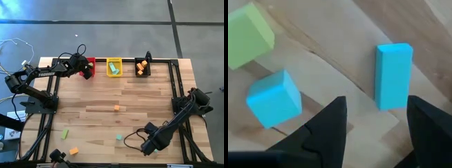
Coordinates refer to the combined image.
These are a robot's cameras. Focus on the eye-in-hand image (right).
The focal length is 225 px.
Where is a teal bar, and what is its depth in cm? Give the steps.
Location: (393, 75)
Edges: (391, 108), (394, 43)
Size in pixels = sqrt((394 - 391)^2 + (108 - 43)^2) = 65 px
True size ≈ 6.3 cm
Depth = focal length * true size / size in pixels = 225 * 6.3 / 65 = 21.8 cm
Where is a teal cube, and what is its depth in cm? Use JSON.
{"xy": [274, 99], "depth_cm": 16.4}
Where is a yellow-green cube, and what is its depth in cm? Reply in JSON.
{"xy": [238, 35], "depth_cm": 13.8}
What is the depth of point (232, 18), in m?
0.135
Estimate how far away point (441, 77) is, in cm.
23.7
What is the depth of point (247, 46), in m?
0.142
